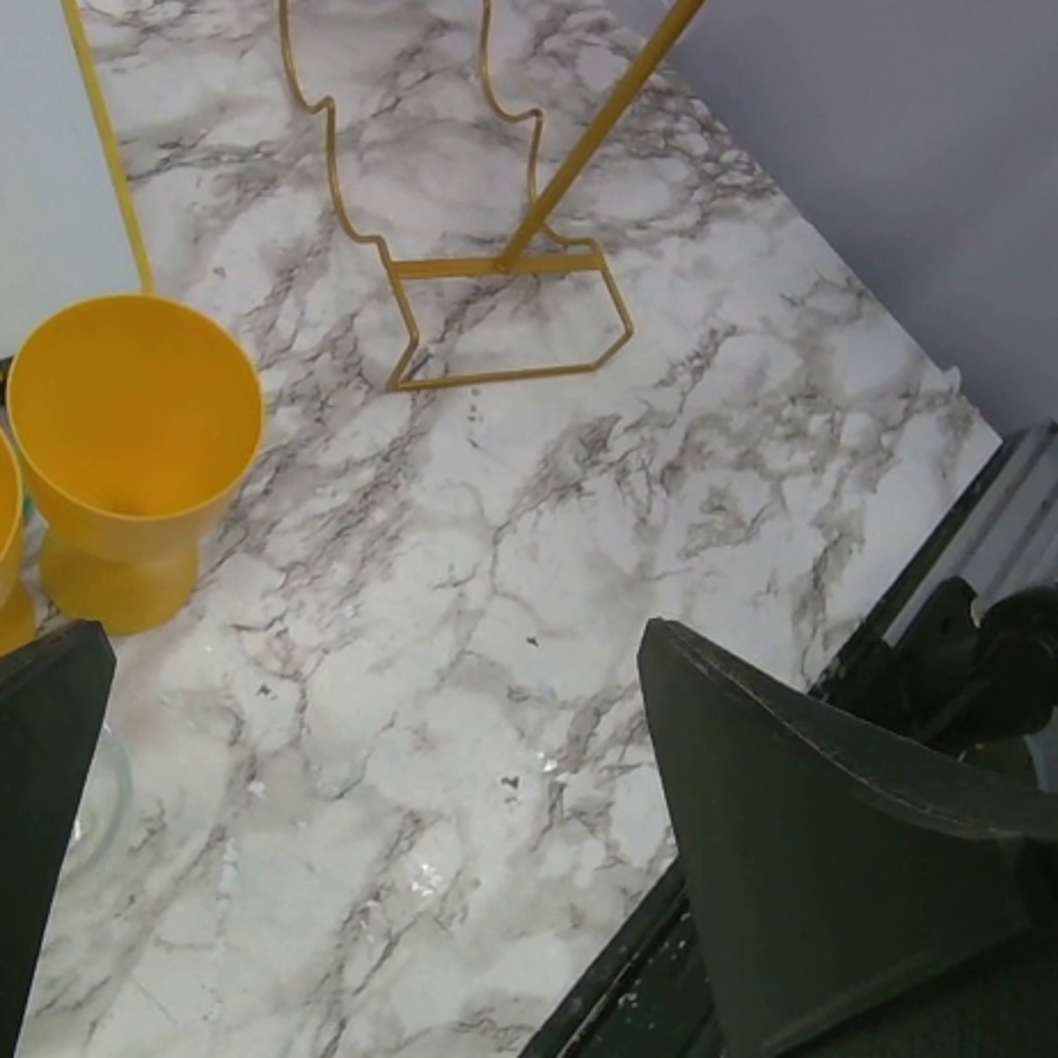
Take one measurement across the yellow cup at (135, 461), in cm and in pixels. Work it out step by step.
Actual span ≈ 7.7 cm
Endpoints: (28, 483), (261, 436)
Span in pixels = √((261 − 28)² + (483 − 436)²) = 238 px
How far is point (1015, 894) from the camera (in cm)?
5.8
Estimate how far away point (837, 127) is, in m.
0.704
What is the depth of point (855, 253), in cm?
74.8
